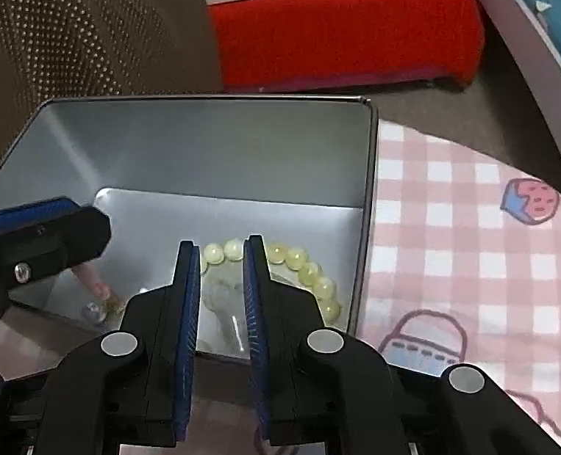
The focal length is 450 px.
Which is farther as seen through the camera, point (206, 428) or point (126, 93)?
point (126, 93)

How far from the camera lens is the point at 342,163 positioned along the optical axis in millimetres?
178

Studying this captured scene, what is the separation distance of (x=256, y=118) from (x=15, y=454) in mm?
136

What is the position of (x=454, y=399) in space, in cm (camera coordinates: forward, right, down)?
(7.0, 3.0, 3.0)

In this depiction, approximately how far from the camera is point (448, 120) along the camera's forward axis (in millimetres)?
1176

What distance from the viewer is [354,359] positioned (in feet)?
0.265

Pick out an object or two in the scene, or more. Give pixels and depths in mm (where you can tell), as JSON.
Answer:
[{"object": "red bench", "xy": [342, 35], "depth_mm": 1059}, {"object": "bracelet", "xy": [309, 267]}]

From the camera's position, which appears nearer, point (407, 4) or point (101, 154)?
point (101, 154)

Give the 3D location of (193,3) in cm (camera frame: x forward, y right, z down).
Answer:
(91.2, -18.8, -50.0)

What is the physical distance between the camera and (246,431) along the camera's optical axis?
0.159 metres

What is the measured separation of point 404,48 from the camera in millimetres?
1093

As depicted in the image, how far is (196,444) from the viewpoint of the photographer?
0.158 metres

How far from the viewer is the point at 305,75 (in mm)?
1164

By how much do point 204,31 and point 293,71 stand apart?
278 mm

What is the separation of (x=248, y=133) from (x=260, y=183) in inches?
1.26

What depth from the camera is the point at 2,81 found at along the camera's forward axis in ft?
2.153

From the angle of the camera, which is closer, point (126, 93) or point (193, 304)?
point (193, 304)

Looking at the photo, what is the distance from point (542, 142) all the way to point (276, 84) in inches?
29.90
